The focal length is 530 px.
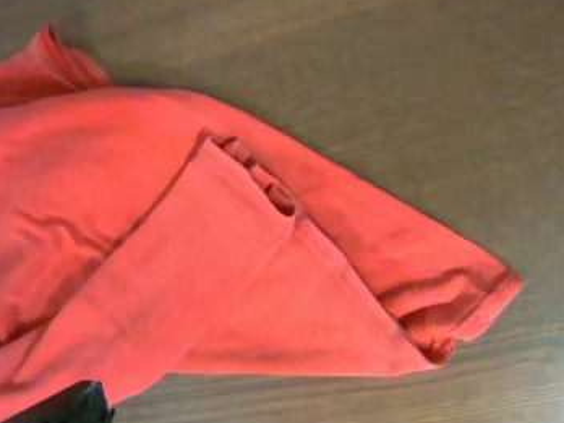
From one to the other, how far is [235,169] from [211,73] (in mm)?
84

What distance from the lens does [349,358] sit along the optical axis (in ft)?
1.23

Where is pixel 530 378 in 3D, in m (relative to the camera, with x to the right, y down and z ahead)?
(0.174, 0.117, 0.345)

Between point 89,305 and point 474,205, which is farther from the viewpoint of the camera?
point 89,305

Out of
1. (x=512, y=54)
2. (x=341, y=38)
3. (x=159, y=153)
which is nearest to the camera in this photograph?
(x=512, y=54)

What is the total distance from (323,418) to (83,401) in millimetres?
327

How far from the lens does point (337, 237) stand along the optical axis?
15.14 inches

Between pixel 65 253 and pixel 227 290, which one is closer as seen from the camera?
pixel 227 290

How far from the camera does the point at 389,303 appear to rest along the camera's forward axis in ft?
1.22

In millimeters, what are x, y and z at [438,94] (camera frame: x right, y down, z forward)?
(113, -84, 366)

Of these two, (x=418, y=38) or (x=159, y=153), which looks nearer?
(x=418, y=38)

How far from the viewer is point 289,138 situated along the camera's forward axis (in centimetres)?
39.5

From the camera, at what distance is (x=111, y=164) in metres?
0.42

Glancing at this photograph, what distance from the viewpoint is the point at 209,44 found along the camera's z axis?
41.7 cm

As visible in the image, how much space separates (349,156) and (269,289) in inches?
4.48

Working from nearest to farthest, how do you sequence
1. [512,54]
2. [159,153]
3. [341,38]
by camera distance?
[512,54] < [341,38] < [159,153]

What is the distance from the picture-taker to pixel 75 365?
0.42m

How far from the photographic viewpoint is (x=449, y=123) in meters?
0.36

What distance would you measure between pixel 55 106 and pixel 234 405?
261 mm

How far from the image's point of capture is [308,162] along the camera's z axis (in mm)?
391

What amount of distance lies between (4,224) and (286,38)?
0.866 ft

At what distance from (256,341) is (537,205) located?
0.23 meters

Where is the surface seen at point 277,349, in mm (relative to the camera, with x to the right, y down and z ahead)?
(-2, 102, 393)
